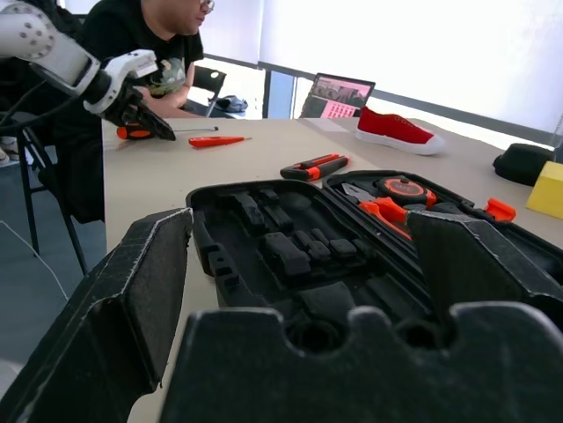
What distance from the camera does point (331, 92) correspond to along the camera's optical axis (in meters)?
1.163

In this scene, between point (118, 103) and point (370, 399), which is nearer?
point (370, 399)

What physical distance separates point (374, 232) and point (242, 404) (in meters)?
0.272

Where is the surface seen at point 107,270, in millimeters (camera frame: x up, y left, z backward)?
(-11, 30, -62)

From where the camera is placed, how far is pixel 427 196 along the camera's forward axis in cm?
38.7

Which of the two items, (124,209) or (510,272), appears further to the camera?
(124,209)

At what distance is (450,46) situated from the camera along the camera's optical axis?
3.090 feet

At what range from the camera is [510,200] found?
1.560 feet

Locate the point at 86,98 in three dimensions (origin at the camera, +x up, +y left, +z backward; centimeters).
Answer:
(14.6, 25.6, -46.0)

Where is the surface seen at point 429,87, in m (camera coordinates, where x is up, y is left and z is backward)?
(0.351, -0.438, -1.011)

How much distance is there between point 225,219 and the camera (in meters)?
0.331

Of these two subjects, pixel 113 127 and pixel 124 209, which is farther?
pixel 113 127

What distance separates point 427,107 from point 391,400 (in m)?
1.114

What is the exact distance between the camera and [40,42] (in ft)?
1.229

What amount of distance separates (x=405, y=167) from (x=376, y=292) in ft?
1.195

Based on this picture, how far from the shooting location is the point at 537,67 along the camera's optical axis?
2.569 ft

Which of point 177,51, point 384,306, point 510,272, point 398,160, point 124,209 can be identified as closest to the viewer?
point 510,272

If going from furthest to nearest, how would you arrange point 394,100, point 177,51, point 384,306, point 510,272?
point 394,100 → point 177,51 → point 384,306 → point 510,272

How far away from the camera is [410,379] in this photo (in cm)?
4.0

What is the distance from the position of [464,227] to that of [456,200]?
0.350m

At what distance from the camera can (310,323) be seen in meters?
0.050

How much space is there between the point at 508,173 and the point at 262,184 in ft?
1.375

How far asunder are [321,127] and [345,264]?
537 mm
